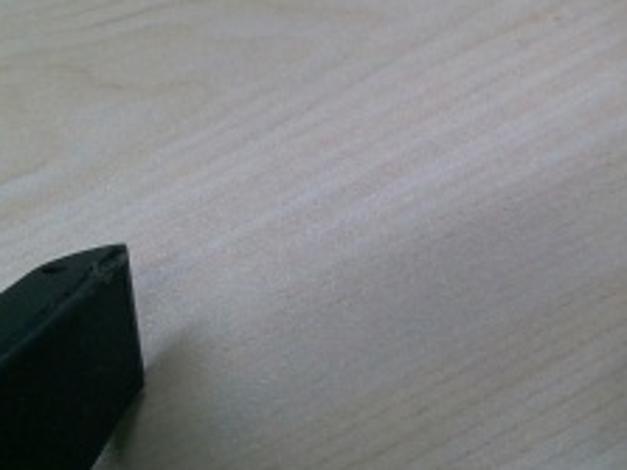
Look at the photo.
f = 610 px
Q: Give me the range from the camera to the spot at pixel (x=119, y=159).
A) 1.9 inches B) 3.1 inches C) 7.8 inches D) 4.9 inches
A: D
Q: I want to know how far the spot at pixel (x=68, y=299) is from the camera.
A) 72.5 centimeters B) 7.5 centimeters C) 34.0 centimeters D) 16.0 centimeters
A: B
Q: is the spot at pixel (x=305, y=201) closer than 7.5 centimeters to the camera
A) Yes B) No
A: B
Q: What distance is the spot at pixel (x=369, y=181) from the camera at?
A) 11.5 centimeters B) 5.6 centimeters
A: A
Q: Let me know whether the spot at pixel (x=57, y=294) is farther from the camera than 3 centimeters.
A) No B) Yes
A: B
